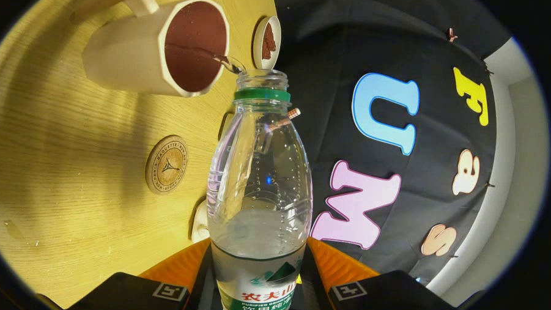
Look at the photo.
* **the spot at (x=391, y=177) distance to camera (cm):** 65.4
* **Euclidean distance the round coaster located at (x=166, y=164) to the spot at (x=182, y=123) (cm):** 7.7
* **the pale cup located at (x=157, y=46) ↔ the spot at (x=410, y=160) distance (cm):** 82.4
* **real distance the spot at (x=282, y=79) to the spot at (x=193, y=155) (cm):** 26.9
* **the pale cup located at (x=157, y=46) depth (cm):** 5.5
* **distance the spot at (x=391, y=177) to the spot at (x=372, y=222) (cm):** 20.5
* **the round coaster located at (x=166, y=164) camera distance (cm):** 25.3
